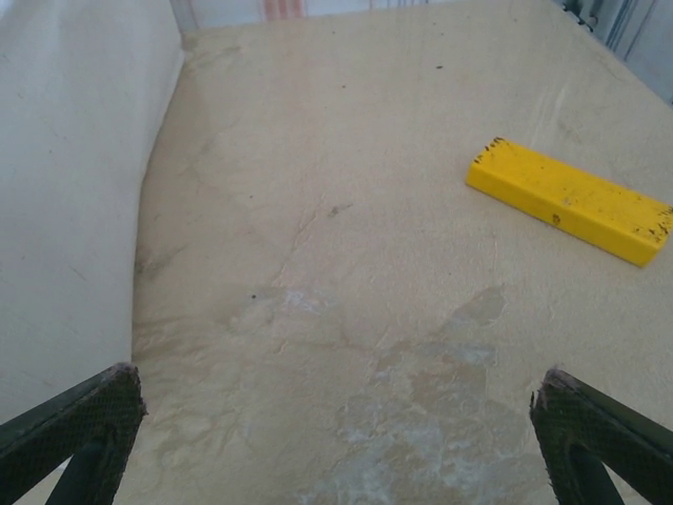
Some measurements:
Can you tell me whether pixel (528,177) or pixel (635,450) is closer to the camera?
pixel (635,450)
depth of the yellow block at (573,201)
7.5 in
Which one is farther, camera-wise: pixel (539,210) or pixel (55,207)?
pixel (539,210)
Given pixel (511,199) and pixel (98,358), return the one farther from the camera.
pixel (511,199)
